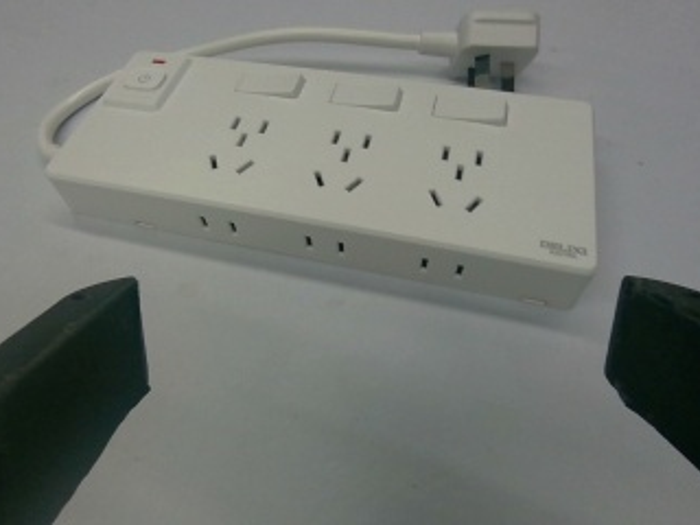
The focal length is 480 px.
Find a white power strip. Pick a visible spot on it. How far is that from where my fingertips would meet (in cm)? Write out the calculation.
Where the fingertips would meet: pixel (367, 289), depth ≈ 11.2 cm
White power strip: pixel (418, 180), depth ≈ 17.9 cm
Ahead = object depth - fingertip depth = 17.9 - 11.2 = 6.7 cm
Right of the fingertips ≈ 2.5 cm
Down from the fingertips ≈ -3.7 cm
Total distance = √(ahead² + right² + down²) = √(6.7² + 2.5² + (-3.7)²) = 8.1 cm
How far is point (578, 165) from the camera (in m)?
0.179
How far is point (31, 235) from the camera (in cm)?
20.8
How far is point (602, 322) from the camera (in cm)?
17.1
